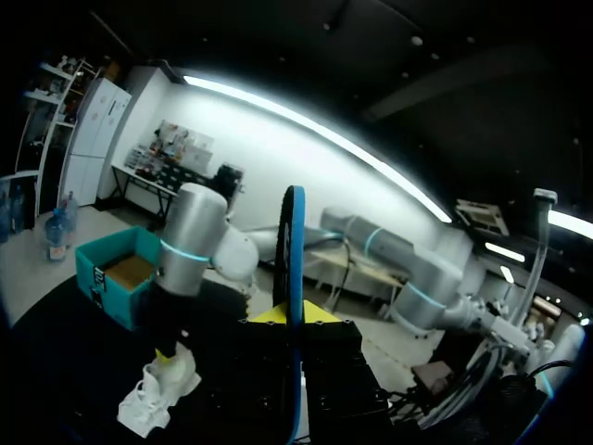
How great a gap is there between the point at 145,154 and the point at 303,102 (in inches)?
110.59

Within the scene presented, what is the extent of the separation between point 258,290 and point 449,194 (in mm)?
4422

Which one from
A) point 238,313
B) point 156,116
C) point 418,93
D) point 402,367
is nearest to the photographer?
point 238,313

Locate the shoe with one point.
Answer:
(157, 394)

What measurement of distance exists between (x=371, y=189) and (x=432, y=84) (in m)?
2.36

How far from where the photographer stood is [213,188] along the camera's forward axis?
8.355 ft

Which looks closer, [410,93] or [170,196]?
[410,93]

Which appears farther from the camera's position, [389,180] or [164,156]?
[389,180]

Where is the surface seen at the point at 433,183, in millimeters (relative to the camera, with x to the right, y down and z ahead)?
(2850, -933, 3322)

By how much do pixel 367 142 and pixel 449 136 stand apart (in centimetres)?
145.3

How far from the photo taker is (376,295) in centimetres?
395.1

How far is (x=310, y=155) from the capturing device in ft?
10.21

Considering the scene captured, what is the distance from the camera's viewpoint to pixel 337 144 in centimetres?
316.3

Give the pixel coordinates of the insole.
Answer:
(293, 249)

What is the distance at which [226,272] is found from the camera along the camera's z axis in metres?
0.33

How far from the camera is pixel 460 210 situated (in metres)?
2.71

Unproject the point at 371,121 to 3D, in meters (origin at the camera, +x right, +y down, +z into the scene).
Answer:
(1.143, -1.638, 2.569)

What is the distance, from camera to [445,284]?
0.30 metres

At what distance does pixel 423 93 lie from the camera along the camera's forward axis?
1.35m
